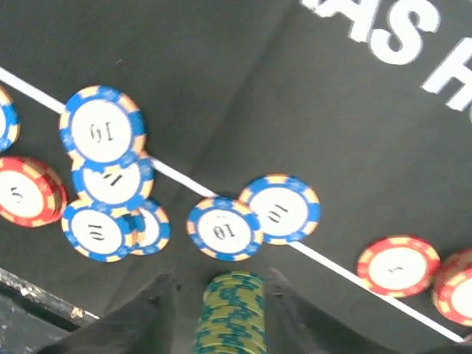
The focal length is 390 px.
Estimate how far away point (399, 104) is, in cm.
16.1
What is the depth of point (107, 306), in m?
0.263
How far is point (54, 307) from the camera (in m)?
0.296
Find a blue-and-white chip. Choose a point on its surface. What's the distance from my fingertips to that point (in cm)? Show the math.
Where the fingertips would meet: at (219, 278), depth ~ 14.9 cm
Blue-and-white chip: at (103, 131), depth ~ 18.3 cm
Forward = object depth - fingertip depth = 18.3 - 14.9 = 3.4 cm
Right of the fingertips ~ -5.4 cm
Down from the fingertips ~ -6.4 cm
Distance = sqrt(forward**2 + right**2 + down**2) = sqrt(3.4**2 + (-5.4)**2 + (-6.4)**2) = 9.0 cm
